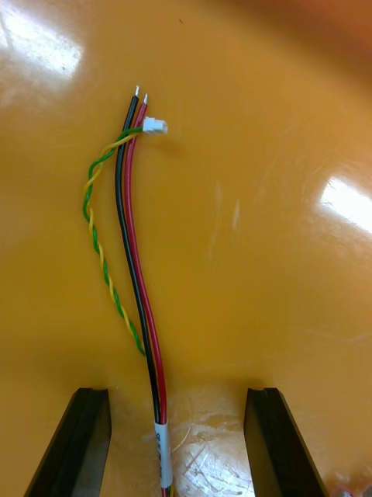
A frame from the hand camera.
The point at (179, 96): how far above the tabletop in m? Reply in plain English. The point at (179, 96) is 0.000 m above the tabletop.
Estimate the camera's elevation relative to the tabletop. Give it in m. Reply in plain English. The lens's height over the tabletop is 0.094 m.
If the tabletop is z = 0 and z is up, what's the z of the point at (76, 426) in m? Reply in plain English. Relative to the tabletop, the height of the point at (76, 426) is 0.019 m.
